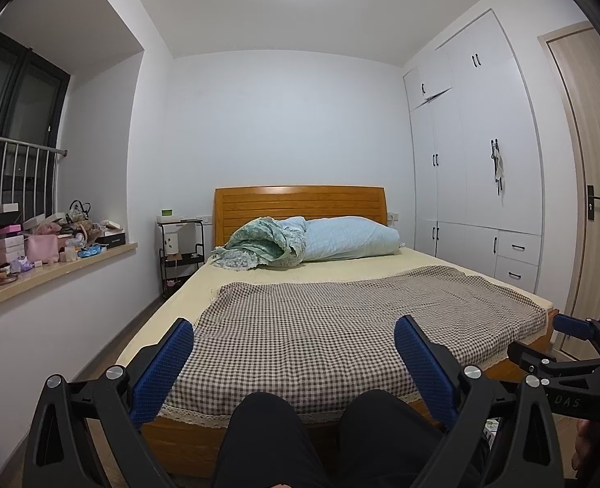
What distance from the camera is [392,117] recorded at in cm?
257.0

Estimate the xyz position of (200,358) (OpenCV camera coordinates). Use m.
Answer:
(-0.259, 0.297, 0.570)

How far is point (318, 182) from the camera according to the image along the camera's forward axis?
2.52 meters

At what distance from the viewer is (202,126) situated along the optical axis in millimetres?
2252

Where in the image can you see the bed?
(295, 322)

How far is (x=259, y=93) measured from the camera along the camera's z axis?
91.06 inches

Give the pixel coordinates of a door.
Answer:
[589, 203]

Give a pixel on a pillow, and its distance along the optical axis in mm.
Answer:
(348,244), 1847 mm

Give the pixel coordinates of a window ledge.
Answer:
[51, 269]

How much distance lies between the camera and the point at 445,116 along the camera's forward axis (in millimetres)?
1943

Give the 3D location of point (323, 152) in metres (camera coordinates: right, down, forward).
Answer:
(0.249, -0.951, 2.496)

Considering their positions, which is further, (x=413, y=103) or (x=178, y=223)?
(x=413, y=103)

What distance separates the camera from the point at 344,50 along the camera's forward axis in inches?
90.49

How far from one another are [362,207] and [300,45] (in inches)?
79.55

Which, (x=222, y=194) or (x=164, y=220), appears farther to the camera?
(x=222, y=194)

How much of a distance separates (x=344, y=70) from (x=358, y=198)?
61.85 inches

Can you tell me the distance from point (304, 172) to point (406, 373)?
223.8cm

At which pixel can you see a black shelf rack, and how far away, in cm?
[179,253], 214.2 cm

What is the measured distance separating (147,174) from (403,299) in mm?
2179

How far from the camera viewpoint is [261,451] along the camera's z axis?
10.60 inches

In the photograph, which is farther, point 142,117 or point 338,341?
point 142,117

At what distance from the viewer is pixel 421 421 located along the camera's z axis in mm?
312
